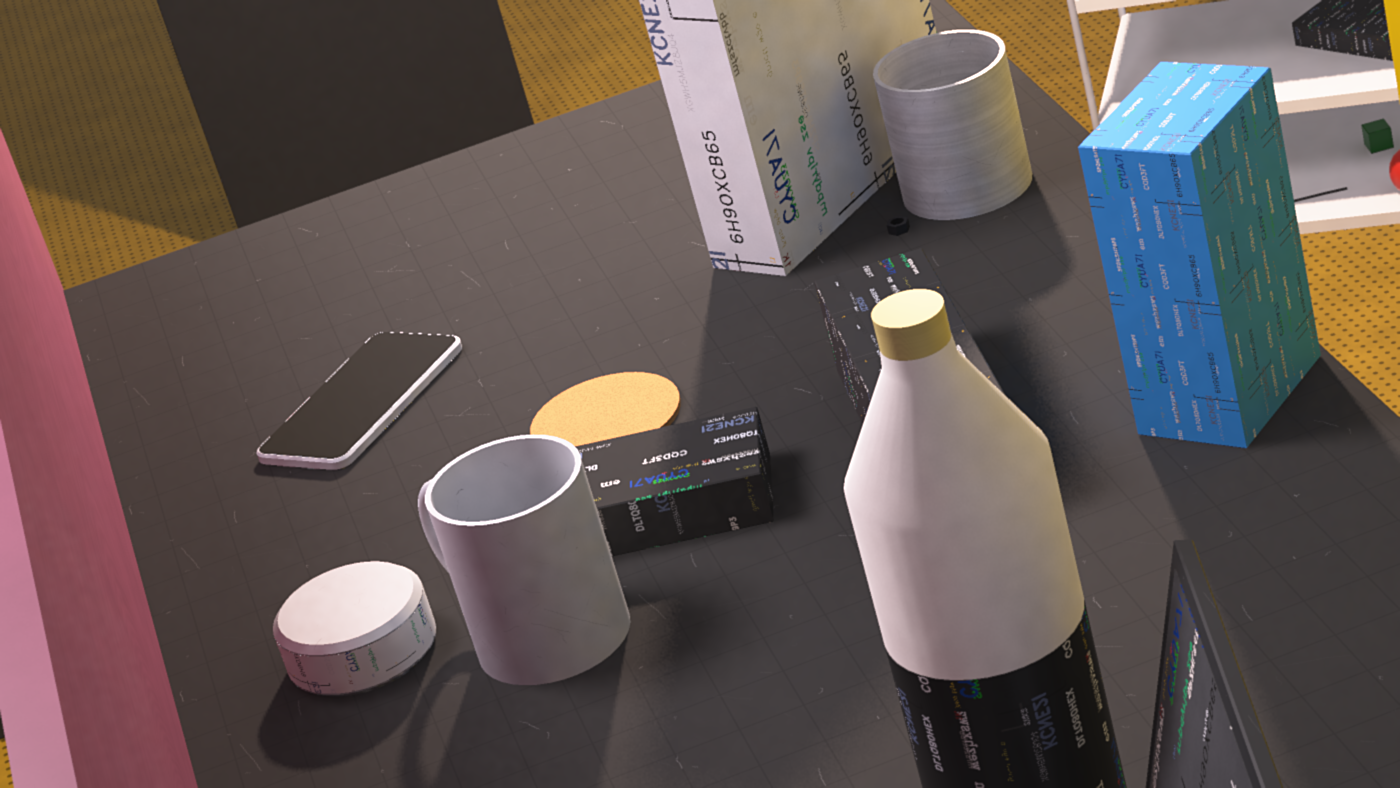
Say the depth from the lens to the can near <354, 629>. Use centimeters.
174
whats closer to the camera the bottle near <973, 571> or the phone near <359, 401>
bottle
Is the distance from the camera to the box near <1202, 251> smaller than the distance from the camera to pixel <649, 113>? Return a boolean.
true
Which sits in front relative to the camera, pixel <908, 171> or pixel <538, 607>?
pixel <538, 607>
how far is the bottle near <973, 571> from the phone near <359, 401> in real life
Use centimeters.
77
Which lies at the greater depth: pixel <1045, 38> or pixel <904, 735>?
pixel <1045, 38>
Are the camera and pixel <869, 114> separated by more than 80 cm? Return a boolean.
true
